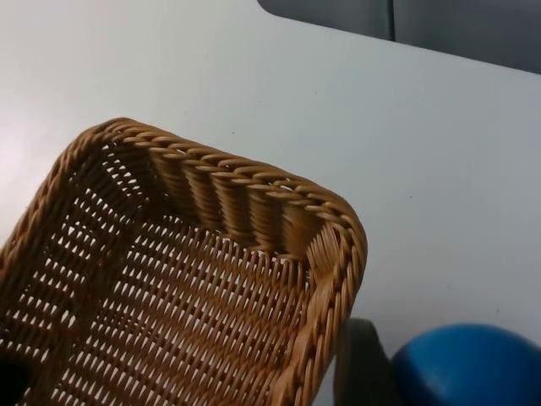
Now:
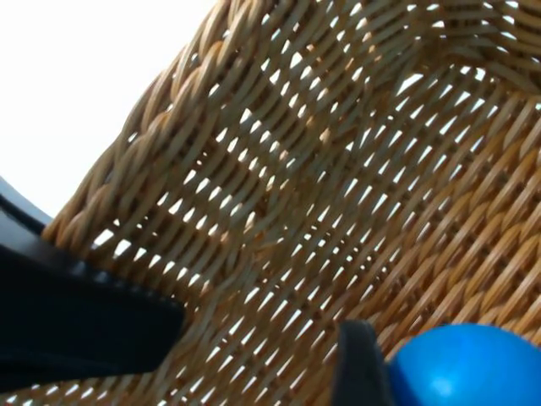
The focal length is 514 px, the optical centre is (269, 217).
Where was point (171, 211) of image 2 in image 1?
[14, 317]
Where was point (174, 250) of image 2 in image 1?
[19, 337]
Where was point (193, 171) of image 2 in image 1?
[23, 294]
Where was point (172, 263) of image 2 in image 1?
[20, 344]
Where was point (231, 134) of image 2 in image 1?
[41, 272]
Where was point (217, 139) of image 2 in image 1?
[34, 276]
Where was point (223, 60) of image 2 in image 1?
[27, 241]
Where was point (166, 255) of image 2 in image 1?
[15, 341]
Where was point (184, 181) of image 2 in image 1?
[19, 300]
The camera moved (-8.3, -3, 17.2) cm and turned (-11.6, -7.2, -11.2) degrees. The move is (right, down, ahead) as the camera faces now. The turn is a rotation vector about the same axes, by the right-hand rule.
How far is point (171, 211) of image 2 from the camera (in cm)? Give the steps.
In image 1: (14, 317)
Lens distortion: small
With the camera's turn undone = (14, 317) rotated by (11.6, 7.2, 11.2) degrees = (88, 168)
Disparity in x = 88 - 171 = -83 px
Pixels from centre = 88 - 269 = -181 px
Depth = (focal length * move right - pixels from centre * move ahead) / disparity = (514 * (-8.3) - (-181) * 17.2) / (-83) = (-4266.2 - (-3113.2)) / (-83) = -1153 / (-83) = 13.9 cm
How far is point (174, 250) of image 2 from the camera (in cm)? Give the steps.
In image 1: (19, 337)
Lens distortion: small
With the camera's turn undone = (19, 337) rotated by (11.6, 7.2, 11.2) degrees = (91, 187)
Disparity in x = 91 - 174 = -83 px
Pixels from centre = 91 - 269 = -178 px
Depth = (focal length * move right - pixels from centre * move ahead) / disparity = (514 * (-8.3) - (-178) * 17.2) / (-83) = (-4266.2 - (-3061.6)) / (-83) = -1204.6 / (-83) = 14.5 cm
